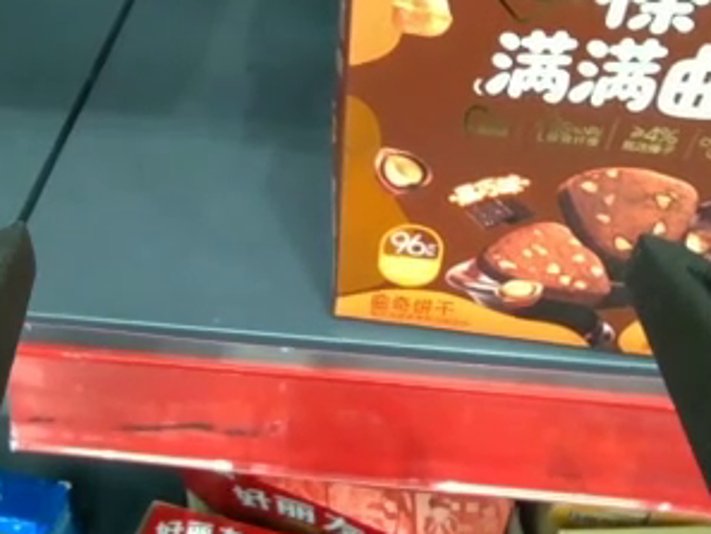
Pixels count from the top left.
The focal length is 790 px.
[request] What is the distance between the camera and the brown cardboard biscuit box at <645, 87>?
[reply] 187mm
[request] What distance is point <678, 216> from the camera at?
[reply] 215mm
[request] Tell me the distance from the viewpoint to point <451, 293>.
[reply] 245mm
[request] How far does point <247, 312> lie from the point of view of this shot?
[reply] 263mm
